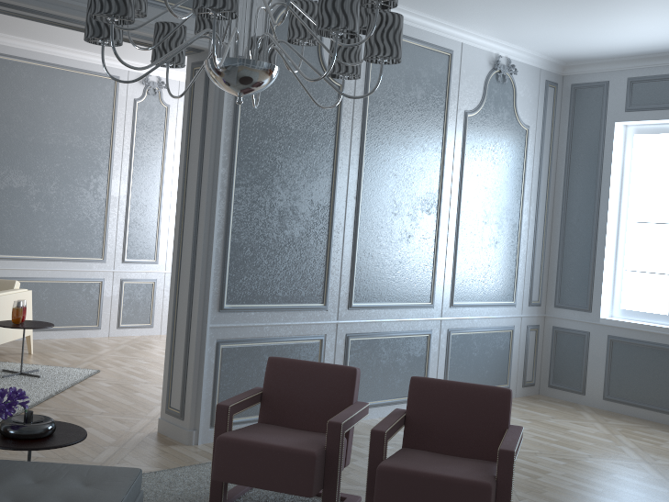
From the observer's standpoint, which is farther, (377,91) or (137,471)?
(377,91)

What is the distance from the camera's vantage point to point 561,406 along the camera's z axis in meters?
6.42

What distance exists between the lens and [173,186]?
849 centimetres

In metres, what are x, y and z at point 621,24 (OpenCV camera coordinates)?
(1.90, -1.50, 5.36)

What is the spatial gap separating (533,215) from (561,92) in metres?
1.07

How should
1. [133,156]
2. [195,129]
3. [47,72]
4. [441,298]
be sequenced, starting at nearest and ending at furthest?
[195,129]
[441,298]
[47,72]
[133,156]

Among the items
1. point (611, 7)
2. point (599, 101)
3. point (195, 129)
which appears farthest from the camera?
point (599, 101)

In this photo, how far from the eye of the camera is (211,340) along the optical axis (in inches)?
179

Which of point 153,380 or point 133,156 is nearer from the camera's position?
point 153,380

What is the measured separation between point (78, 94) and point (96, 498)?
19.3ft

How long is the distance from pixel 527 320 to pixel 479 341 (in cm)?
63

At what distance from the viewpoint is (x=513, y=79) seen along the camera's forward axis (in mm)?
6261

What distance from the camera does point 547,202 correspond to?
670 cm

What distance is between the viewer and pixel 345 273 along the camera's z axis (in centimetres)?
522

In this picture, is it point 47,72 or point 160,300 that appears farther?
point 160,300

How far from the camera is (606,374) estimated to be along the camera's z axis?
6.38 meters

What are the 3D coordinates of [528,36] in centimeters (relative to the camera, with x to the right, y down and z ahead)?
(140, -155, 585)

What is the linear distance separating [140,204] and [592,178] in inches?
173

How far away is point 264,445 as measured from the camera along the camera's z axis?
335 centimetres

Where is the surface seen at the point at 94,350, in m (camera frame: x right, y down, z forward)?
(-2.15, 0.89, 7.31)

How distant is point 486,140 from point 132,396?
10.4 feet

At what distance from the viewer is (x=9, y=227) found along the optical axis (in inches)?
290

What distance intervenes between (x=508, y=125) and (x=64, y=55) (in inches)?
165
